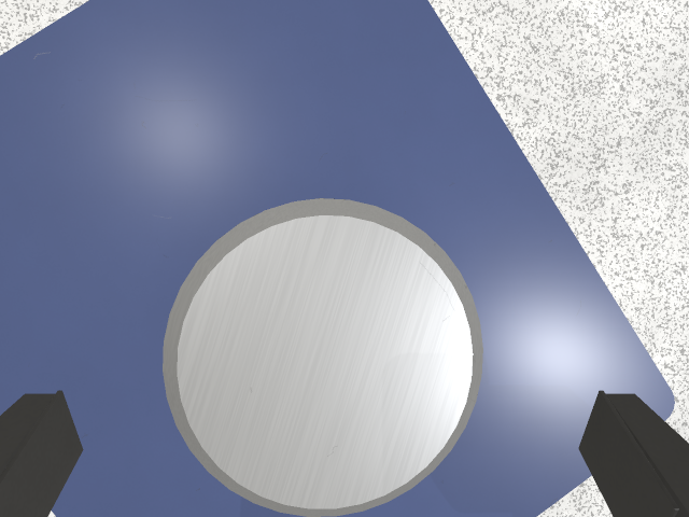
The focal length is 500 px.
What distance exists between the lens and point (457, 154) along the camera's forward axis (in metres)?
0.225

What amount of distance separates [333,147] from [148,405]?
13.7 centimetres

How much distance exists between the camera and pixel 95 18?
20.8 cm

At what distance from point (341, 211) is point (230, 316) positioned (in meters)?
0.033

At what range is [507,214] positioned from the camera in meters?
0.229

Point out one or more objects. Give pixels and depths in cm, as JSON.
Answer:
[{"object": "can", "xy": [322, 358], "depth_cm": 11.1}]

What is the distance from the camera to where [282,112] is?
21.7 centimetres

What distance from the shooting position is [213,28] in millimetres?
213

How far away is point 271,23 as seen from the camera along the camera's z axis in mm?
215

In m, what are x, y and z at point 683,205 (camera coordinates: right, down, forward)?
(0.161, -0.025, 0.238)

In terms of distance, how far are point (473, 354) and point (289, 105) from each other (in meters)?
0.145

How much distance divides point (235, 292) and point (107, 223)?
129mm

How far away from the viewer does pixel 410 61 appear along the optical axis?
0.221 metres

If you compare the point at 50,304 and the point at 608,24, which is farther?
the point at 608,24

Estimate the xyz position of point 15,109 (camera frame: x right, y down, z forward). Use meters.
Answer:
(-0.135, -0.061, 0.206)

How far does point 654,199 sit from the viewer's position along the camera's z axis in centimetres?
23.6
